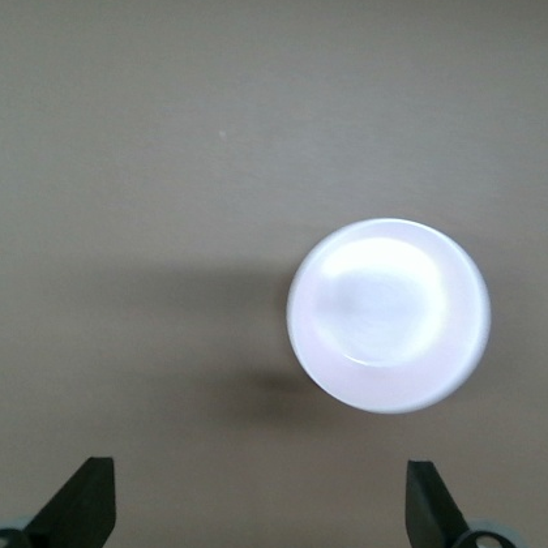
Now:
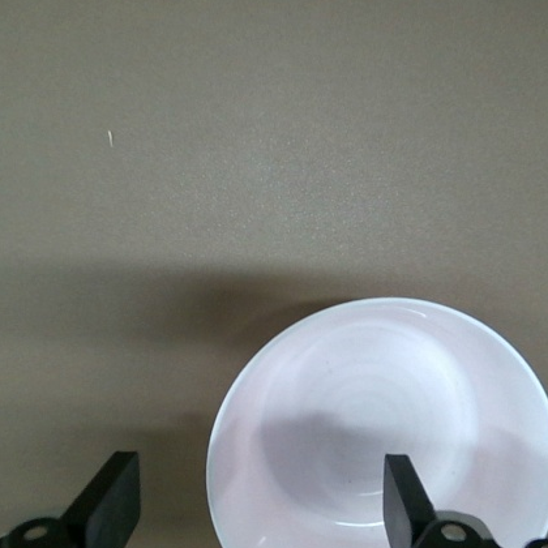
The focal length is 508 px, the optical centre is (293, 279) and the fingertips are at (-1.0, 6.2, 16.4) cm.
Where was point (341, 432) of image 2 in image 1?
[361, 308]
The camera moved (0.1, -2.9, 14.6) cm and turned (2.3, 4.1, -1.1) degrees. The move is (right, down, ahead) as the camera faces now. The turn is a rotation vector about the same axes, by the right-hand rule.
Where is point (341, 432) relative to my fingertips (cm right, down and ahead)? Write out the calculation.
Same point in image 1: (361, 308)
Lens distortion: small
Without the rotation = (361, 308) rotated by (-2.3, -4.1, 1.1) degrees = (324, 329)
Disparity in y = 329 − 432 = -103 px
Pixels from centre = 329 − 279 = 50 px
Depth = (focal length × move down − pixels from centre × move ahead) ÷ disparity = (508 × (-2.9) − 50 × 14.6) ÷ (-103) = (-1473.2 − 730) ÷ (-103) = -2203.2 ÷ (-103) = 21.4 cm
Right of the camera = (x − centre x) × depth ÷ focal length = (341 − 293) × 21.4 ÷ 508 = 2.0 cm
Down from the camera = (y − centre y) × depth ÷ focal length = (432 − 279) × 21.4 ÷ 508 = 6.4 cm
Offset = (right, down, depth) − fingertips = (2.0, 6.4, 21.4) − (-1.0, 6.2, 16.4) = (3.0, 0.2, 5.0) cm
If I closed now, would that point be between the fingertips? no
